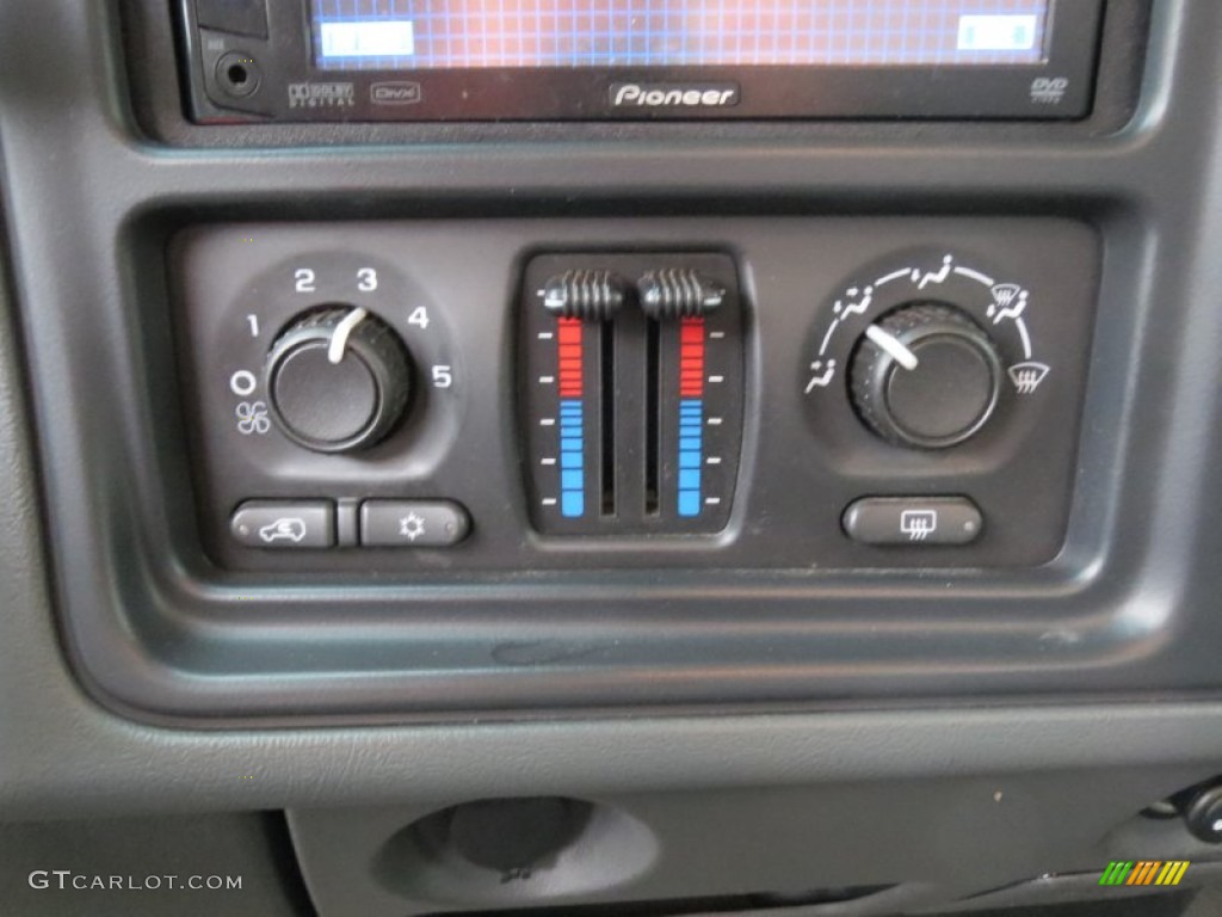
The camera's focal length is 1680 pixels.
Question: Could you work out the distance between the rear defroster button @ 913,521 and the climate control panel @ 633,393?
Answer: 2.5 inches

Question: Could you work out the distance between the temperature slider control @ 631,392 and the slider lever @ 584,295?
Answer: 0.9 inches

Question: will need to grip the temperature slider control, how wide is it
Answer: 1.7 inches

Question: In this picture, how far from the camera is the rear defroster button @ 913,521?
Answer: 13.4 inches

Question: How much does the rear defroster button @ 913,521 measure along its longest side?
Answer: 1.1 inches

